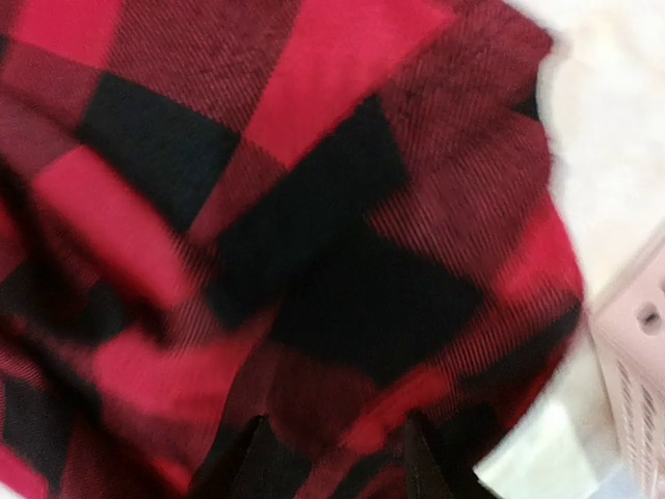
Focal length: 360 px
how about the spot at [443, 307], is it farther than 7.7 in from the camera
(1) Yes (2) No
2
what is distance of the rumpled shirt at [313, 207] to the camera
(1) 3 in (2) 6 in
1
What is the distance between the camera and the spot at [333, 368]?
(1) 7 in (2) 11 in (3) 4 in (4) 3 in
3
